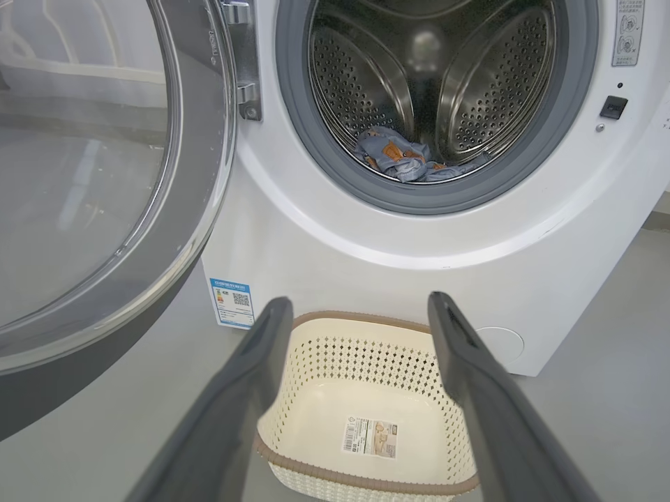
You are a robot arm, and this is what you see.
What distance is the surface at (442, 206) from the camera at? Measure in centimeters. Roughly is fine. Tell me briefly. The distance between the lens and the surface at (442, 206) is 42 cm.
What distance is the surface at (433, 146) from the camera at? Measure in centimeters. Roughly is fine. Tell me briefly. The distance between the lens and the surface at (433, 146) is 67 cm.
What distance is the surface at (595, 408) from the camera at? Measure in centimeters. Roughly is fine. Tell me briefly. The distance between the lens and the surface at (595, 408) is 53 cm.
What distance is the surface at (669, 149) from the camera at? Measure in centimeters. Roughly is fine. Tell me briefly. The distance between the lens and the surface at (669, 149) is 30 cm.
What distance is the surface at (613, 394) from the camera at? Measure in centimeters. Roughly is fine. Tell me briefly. The distance between the lens and the surface at (613, 394) is 55 cm.
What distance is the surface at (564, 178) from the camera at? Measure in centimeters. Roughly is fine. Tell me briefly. The distance between the lens and the surface at (564, 178) is 36 cm.
